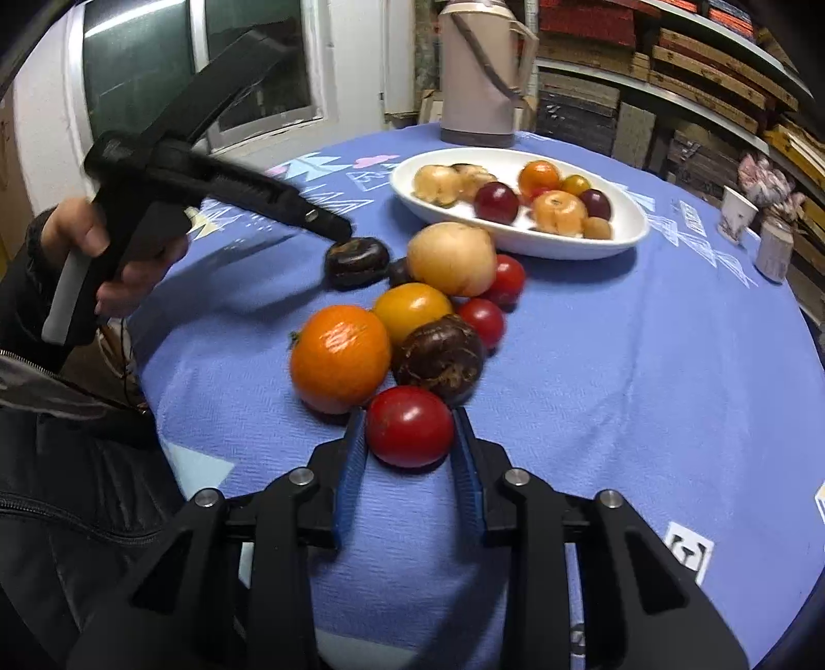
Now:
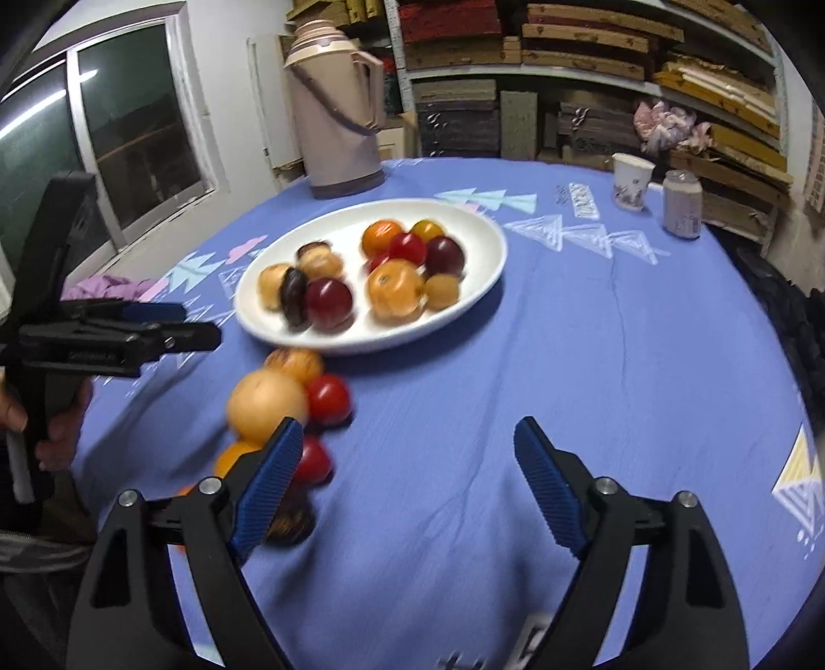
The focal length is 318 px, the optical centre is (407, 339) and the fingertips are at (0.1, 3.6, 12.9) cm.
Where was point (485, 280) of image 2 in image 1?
[633, 235]
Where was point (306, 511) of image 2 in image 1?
[477, 372]
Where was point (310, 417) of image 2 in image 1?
[492, 284]
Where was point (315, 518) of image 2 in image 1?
[482, 383]
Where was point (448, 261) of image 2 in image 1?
[602, 210]
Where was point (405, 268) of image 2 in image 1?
[574, 199]
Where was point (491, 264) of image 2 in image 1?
[635, 226]
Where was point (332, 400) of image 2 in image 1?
[513, 277]
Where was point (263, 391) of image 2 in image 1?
[461, 242]
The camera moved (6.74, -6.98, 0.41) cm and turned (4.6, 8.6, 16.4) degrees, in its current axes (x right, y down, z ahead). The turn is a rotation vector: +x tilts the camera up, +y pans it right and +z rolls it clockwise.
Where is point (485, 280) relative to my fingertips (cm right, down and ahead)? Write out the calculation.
Match in image 1: (633, 235)
Lens distortion: too large to triangulate
Depth by eye ≈ 23.9 cm
Right of the camera ≈ 6.1 cm
Down from the camera ≈ -4.6 cm
From the fingertips = (right, down, depth) - fingertips = (6.1, -4.6, 23.9) - (0.1, 3.6, 12.9) = (6.0, -8.2, 11.0) cm
If I closed now, would that point be between the fingertips? no
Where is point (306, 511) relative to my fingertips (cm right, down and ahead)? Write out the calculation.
Match in image 1: (477, 372)
Lens distortion: too large to triangulate
Depth by eye ≈ 13.9 cm
Right of the camera ≈ -5.2 cm
Down from the camera ≈ 8.8 cm
From the fingertips = (right, down, depth) - fingertips = (-5.2, 8.8, 13.9) - (0.1, 3.6, 12.9) = (-5.3, 5.2, 1.0) cm
If I closed now, would that point be between the fingertips? no
